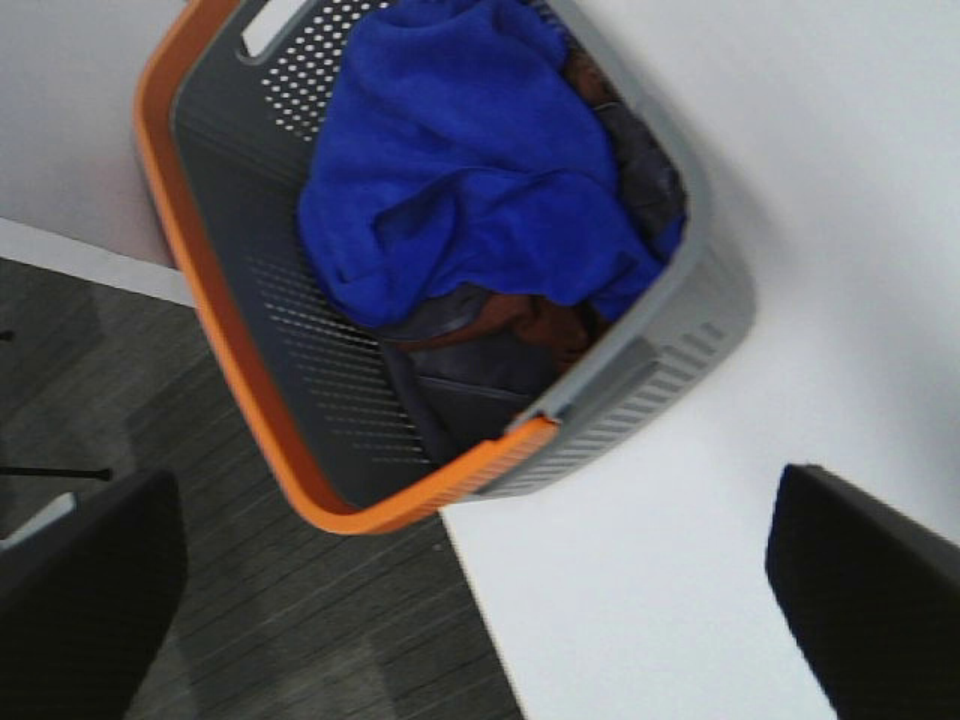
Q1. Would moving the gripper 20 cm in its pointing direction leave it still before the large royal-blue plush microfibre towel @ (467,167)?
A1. Yes.

